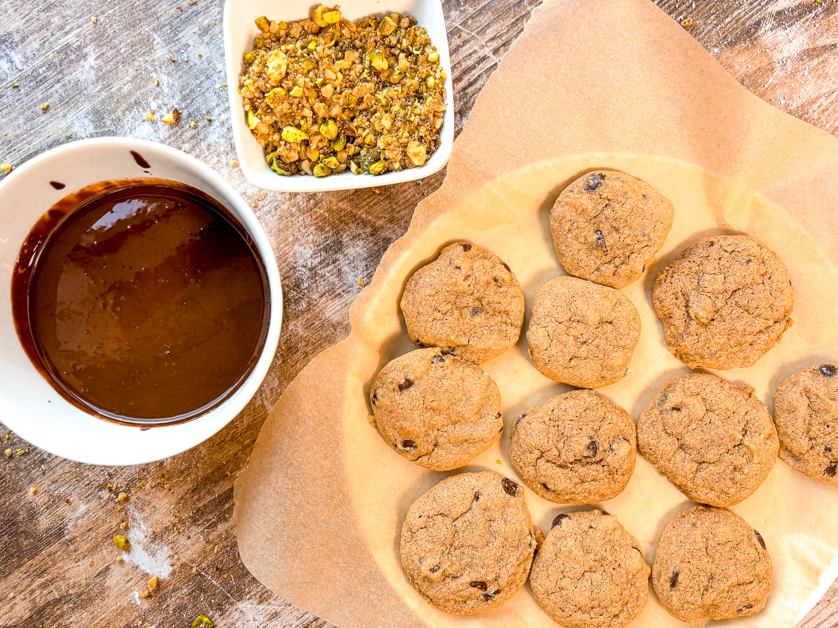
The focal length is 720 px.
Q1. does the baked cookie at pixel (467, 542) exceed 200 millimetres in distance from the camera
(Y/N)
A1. Y

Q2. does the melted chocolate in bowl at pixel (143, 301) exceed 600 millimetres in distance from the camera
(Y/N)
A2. N

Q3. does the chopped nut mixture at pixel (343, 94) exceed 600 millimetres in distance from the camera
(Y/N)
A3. N

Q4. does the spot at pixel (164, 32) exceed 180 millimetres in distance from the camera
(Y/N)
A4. Y

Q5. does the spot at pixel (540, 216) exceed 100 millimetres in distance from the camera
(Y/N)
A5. Y

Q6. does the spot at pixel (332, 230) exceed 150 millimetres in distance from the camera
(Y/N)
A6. Y

